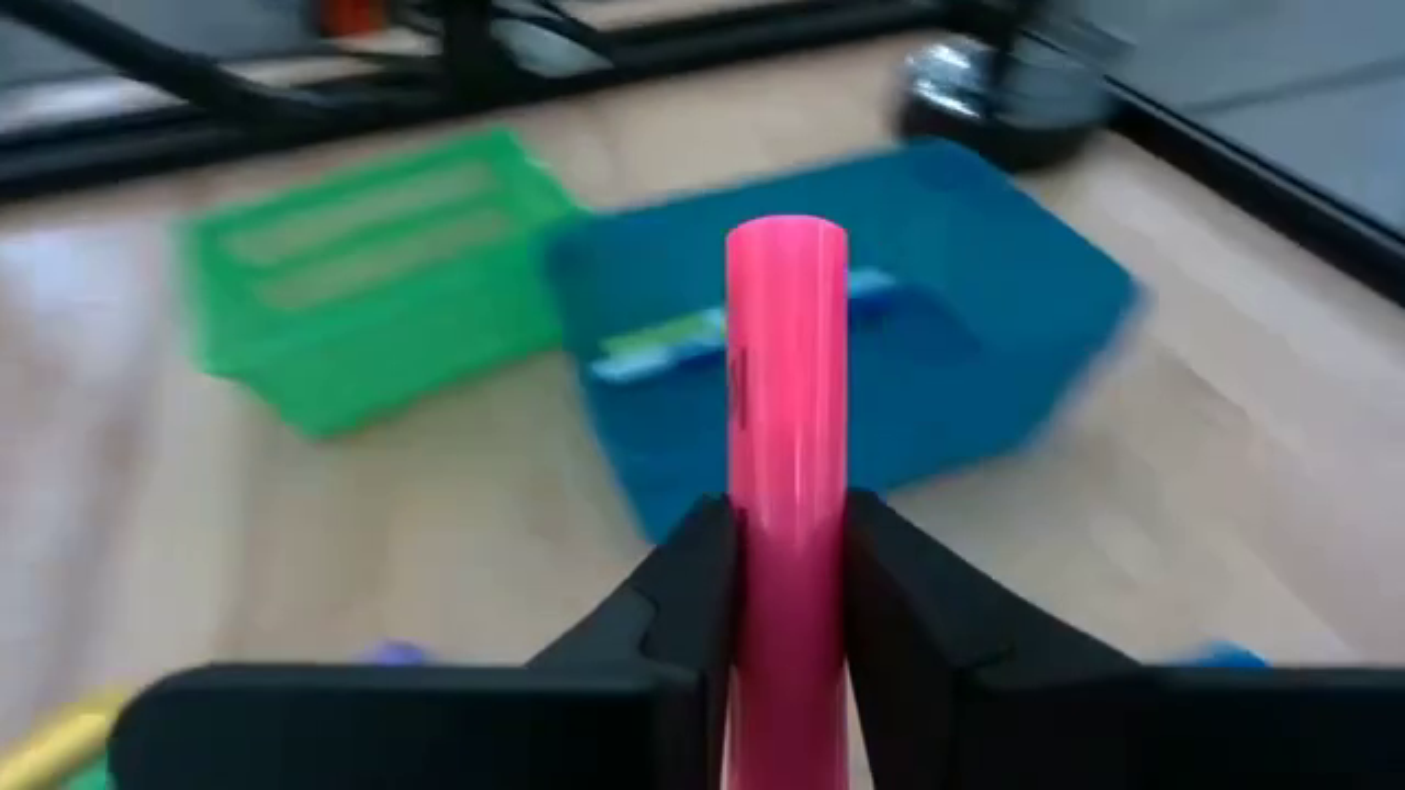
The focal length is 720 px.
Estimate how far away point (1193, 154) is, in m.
0.391
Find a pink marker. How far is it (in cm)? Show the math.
Pixel: (787, 251)
Opposite edges: (734, 502), (841, 502)
Apparent span = 841 - 734 = 107 px
True span ≈ 1.5 cm
Depth = focal length * true span / apparent span = 720 * 1.5 / 107 = 10.1 cm
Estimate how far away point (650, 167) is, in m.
0.424
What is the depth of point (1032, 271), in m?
0.269
